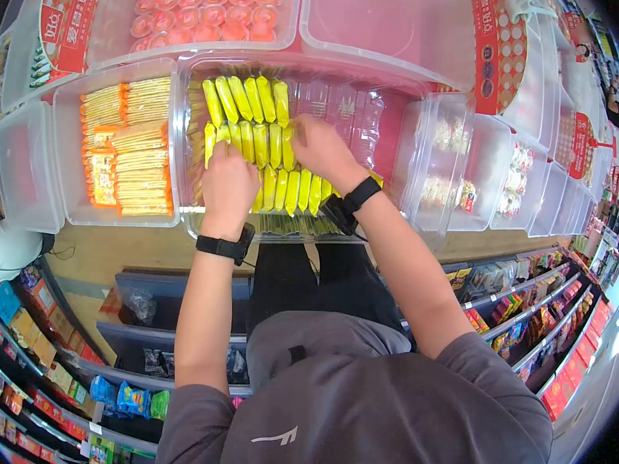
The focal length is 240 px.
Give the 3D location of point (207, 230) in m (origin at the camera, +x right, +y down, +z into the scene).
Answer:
(-0.143, -0.002, 0.321)

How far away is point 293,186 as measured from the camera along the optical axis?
0.482 metres

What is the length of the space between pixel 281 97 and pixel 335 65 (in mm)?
119

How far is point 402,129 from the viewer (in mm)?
536

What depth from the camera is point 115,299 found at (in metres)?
1.251

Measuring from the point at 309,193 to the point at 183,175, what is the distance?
254 millimetres

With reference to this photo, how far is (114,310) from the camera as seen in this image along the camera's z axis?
4.117 feet

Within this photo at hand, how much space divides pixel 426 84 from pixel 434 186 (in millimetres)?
262

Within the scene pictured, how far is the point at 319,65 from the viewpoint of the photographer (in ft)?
1.028

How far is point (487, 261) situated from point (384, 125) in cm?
236.9

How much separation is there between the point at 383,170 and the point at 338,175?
257 millimetres

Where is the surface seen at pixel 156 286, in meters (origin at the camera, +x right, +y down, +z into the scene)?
(-0.916, 0.340, 1.235)

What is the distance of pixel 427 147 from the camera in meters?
0.422

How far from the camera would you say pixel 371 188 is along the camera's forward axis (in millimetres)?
350

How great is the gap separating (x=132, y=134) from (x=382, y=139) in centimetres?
53.7

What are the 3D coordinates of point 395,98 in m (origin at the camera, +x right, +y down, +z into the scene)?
(0.213, -0.316, 0.496)

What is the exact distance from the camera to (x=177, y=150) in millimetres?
336

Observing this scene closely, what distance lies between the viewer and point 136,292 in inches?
46.88
